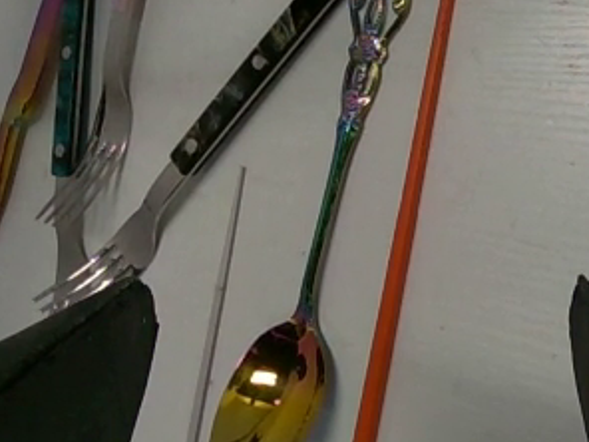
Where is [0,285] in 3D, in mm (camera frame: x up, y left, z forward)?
(-33, 150, 424)

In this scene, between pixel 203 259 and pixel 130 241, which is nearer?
pixel 203 259

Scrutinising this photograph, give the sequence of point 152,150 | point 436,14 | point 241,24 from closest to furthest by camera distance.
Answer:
point 436,14, point 241,24, point 152,150

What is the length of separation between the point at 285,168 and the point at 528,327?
0.116 m

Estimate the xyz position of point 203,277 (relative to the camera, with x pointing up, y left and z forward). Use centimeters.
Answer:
(-2.4, 3.7, 33.6)

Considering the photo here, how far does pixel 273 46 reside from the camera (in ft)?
0.995

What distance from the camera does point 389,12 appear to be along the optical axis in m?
0.281

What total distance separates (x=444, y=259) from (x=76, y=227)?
19.4 centimetres

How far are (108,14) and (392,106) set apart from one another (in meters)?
0.165

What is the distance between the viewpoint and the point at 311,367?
0.940ft

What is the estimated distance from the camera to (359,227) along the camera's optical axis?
28.9 centimetres

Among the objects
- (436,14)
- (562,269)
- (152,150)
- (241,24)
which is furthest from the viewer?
(152,150)

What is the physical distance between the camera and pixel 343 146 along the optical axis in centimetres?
29.1

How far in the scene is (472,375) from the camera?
0.260 meters

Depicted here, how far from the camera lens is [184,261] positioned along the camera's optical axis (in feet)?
1.126

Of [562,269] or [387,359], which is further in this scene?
[387,359]

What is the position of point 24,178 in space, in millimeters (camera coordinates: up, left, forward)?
(22, 135, 413)

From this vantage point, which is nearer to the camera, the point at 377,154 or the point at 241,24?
the point at 377,154

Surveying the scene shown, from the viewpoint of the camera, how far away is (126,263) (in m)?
0.362

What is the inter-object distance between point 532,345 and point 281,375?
0.297ft

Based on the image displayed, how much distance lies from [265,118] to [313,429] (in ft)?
0.404

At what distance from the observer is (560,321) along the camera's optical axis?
9.49 inches

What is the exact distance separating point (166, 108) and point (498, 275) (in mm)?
172
